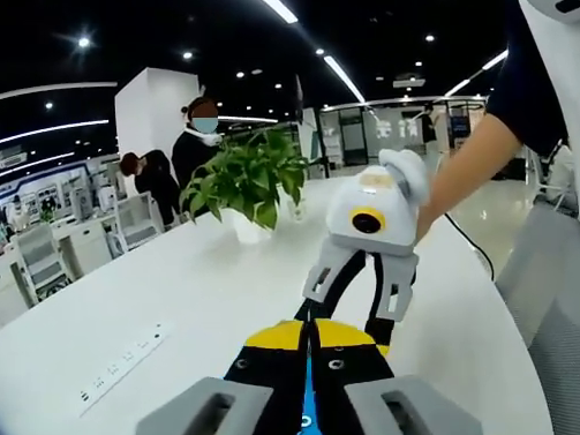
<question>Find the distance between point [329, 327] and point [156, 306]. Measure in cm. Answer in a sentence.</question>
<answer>The Euclidean distance from point [329, 327] to point [156, 306] measures 51.0 cm.</answer>
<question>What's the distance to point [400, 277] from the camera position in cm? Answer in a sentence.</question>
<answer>Point [400, 277] lies at roughly 18.5 cm from the camera.</answer>
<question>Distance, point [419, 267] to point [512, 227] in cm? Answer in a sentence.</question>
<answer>Point [512, 227] lies at a distance from point [419, 267] of about 284.9 cm.</answer>
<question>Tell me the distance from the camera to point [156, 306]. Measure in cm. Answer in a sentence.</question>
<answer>From where the picture was taken, point [156, 306] is about 46.6 cm away.</answer>
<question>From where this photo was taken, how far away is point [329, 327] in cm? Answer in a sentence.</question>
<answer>From the viewpoint of this photo, point [329, 327] is 10.1 cm away.</answer>
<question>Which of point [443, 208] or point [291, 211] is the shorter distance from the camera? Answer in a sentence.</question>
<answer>In the comparison between point [443, 208] and point [291, 211], the closer to the camera is point [443, 208].</answer>
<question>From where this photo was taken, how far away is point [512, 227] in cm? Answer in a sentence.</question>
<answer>As far as I can tell, point [512, 227] is 200.9 cm from the camera.</answer>
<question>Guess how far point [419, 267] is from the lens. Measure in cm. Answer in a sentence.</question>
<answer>From the lens, point [419, 267] is about 45.5 cm away.</answer>
